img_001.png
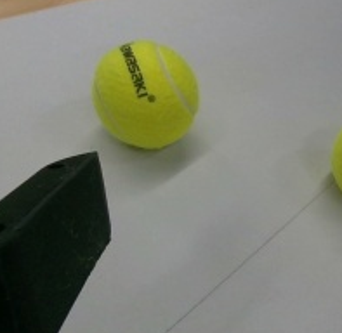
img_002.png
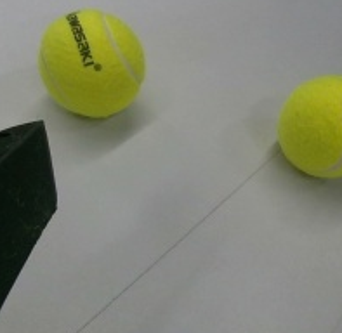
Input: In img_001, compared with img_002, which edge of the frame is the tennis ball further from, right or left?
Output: Left.
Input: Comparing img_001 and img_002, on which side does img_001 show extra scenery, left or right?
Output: Left.
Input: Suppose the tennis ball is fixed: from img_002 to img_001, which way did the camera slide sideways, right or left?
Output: Left.
